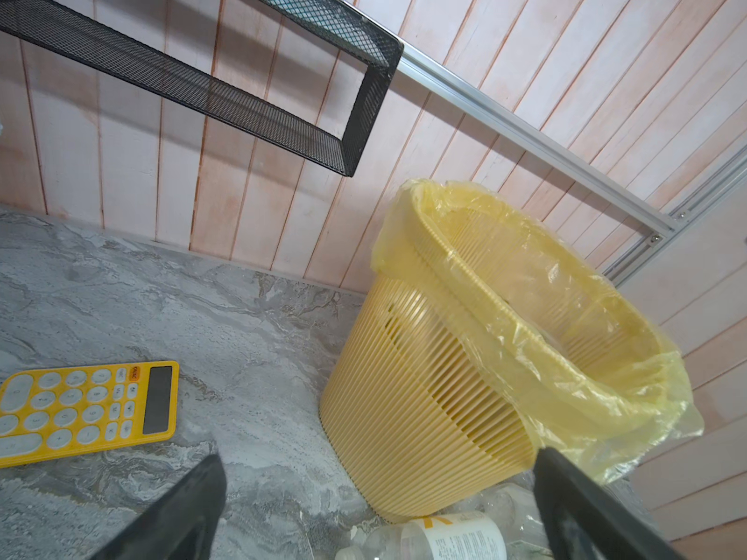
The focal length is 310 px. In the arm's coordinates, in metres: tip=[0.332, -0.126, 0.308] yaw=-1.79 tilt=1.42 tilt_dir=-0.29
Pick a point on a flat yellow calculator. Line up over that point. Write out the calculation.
Flat yellow calculator: pixel (76, 412)
Going straight down, the gripper lands: below the picture
Gap right in the picture ≈ -0.189 m
Gap up in the picture ≈ 0.125 m
Picture right, in the arm's axes = (cos(yaw), sin(yaw)) = (cos(-1.79), sin(-1.79)) = (-0.217, -0.976)
Picture up, in the arm's axes = (-sin(yaw), cos(yaw)) = (0.976, -0.217)
Move = gap right * picture right + gap up * picture up = -0.189 * (-0.217, -0.976) + 0.125 * (0.976, -0.217) = (0.163, 0.157) m
Target = tip + move = (0.332, -0.126) + (0.163, 0.157) = (0.495, 0.031) m
Distance to move = sqrt(0.163^2 + 0.157^2) = 0.226 m
Already lined up (within 0.02 m)? 0.226 >= 0.02, so no
